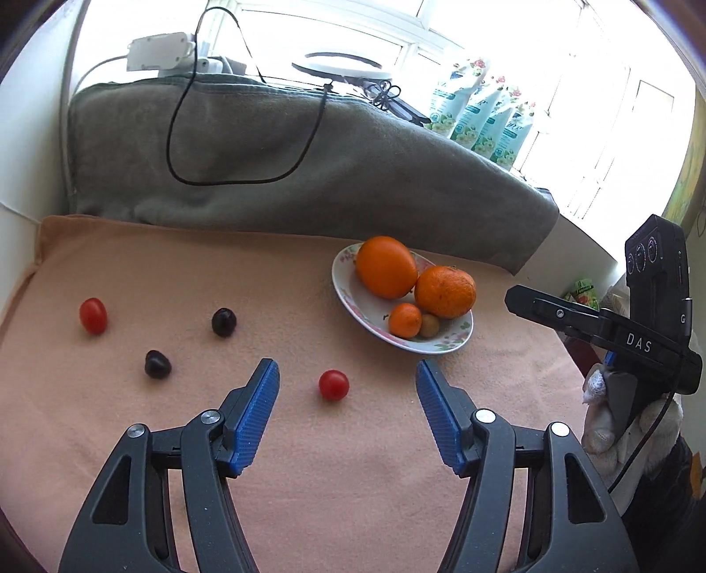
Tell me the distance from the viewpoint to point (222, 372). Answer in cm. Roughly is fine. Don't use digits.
Twenty centimetres.
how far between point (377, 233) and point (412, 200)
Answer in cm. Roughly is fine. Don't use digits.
Seven centimetres.
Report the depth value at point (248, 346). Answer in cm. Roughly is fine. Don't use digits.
Twenty-two centimetres.
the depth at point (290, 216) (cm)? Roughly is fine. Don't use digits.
Thirty-one centimetres.
